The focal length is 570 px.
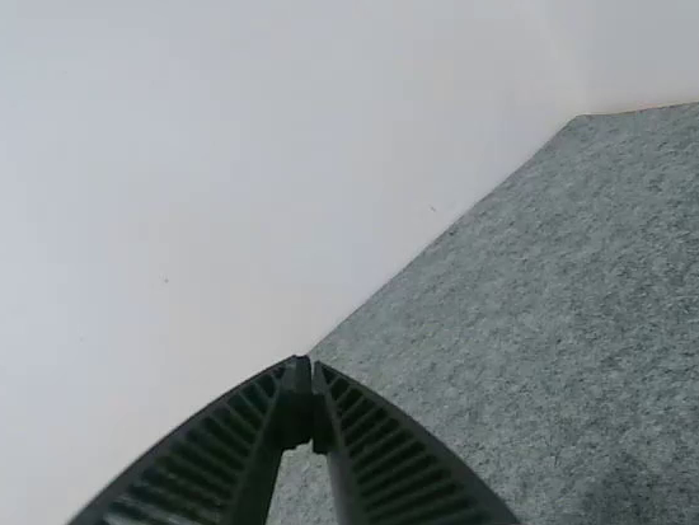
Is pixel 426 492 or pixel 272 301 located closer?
pixel 426 492

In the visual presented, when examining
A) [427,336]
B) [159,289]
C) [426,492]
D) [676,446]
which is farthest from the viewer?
[159,289]

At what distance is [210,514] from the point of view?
0.084 metres

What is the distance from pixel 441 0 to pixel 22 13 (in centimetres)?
30.8

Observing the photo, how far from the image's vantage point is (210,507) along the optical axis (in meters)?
0.085

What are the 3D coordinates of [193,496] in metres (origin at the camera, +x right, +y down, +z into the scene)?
(-0.023, 0.035, 0.086)

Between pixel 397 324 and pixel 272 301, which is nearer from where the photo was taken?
pixel 397 324

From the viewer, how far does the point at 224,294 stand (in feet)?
1.477

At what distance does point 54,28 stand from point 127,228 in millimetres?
138

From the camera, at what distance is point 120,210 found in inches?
16.19

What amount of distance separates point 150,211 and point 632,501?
346 mm

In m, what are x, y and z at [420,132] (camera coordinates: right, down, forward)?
(0.059, -0.109, 0.483)

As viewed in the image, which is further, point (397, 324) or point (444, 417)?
point (397, 324)

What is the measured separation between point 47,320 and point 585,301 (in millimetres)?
359

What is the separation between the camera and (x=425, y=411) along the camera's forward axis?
12.73 inches

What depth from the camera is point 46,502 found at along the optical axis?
44.2 centimetres

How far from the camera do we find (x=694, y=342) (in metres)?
0.258

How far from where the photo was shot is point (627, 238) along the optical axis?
1.118 feet

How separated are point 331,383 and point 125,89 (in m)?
0.346

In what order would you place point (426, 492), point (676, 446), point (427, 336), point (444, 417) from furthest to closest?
point (427, 336) > point (444, 417) > point (676, 446) > point (426, 492)

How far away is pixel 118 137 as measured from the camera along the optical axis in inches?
15.80

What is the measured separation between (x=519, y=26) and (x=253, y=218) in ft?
0.927

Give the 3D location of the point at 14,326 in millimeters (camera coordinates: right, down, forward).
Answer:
(-237, 45, 405)
